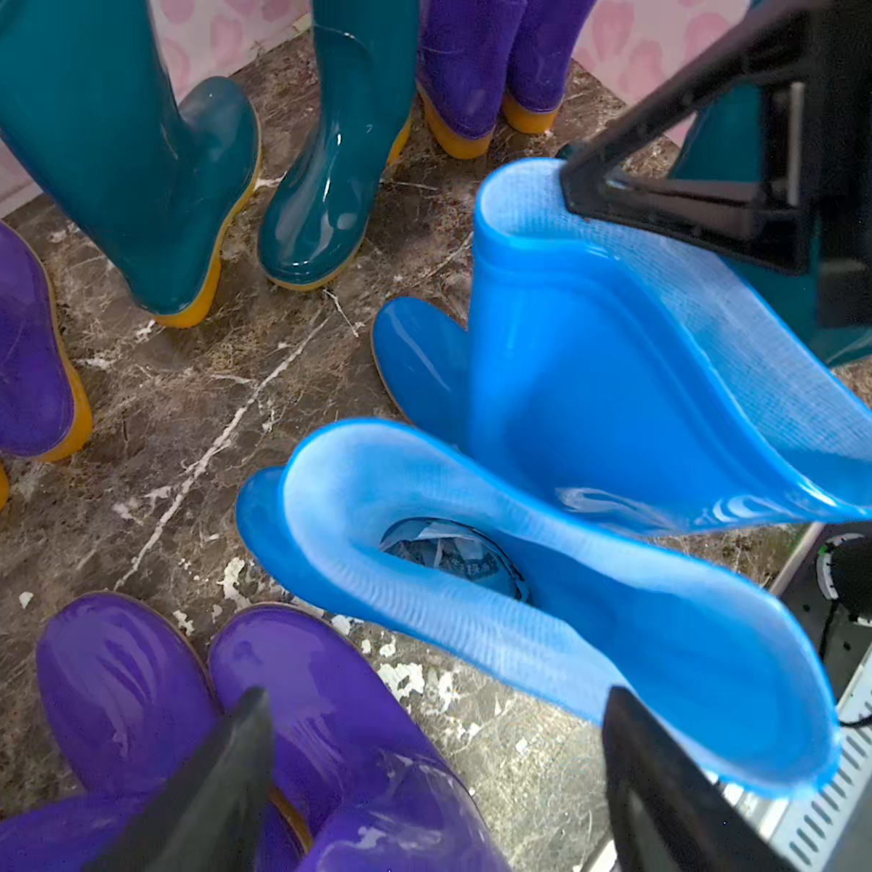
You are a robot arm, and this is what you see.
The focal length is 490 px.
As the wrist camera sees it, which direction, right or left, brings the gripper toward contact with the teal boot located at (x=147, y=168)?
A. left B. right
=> A
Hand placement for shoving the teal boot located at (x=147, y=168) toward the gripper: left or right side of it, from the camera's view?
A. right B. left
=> B
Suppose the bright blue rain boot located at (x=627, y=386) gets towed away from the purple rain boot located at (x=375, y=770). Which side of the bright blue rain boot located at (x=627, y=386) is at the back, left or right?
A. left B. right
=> A
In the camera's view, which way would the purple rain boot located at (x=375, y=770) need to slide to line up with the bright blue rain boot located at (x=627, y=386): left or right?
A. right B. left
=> A
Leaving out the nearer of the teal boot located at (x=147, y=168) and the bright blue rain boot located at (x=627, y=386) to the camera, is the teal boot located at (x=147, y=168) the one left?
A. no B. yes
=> B
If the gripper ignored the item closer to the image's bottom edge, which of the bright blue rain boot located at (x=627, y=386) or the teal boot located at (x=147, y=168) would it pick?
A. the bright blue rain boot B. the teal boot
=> B
